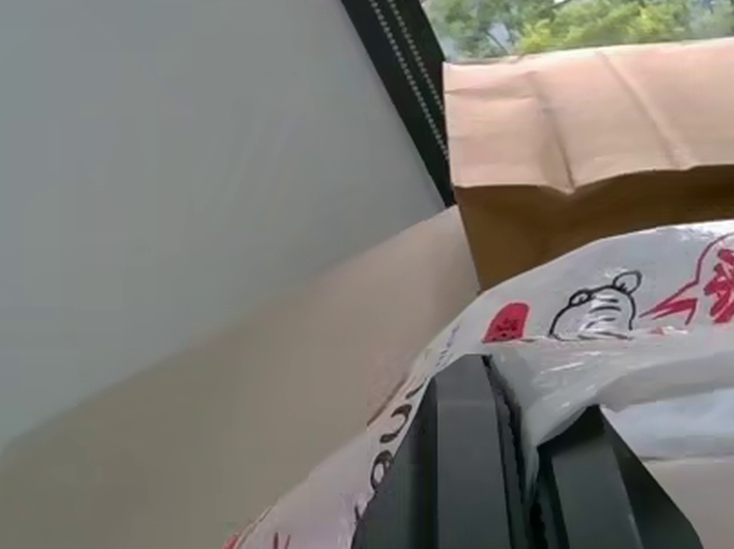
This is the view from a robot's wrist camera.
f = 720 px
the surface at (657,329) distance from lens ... 0.118 meters
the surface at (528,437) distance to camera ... 0.074 meters
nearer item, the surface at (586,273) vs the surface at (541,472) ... the surface at (541,472)
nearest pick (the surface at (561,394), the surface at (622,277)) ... the surface at (561,394)
